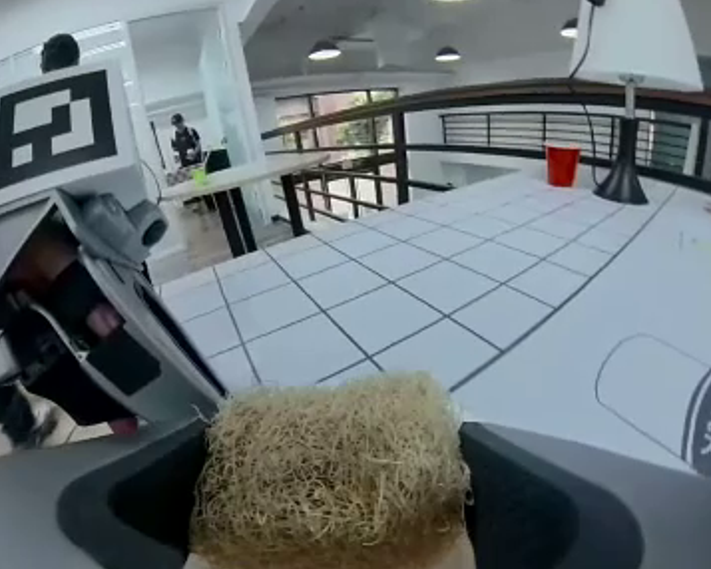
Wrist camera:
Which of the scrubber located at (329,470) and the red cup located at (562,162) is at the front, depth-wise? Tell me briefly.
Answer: The scrubber is in front.
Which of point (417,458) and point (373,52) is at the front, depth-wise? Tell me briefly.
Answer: Point (417,458) is in front.
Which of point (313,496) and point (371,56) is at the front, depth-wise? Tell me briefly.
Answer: Point (313,496) is in front.
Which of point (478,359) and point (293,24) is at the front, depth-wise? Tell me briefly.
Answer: Point (478,359) is in front.
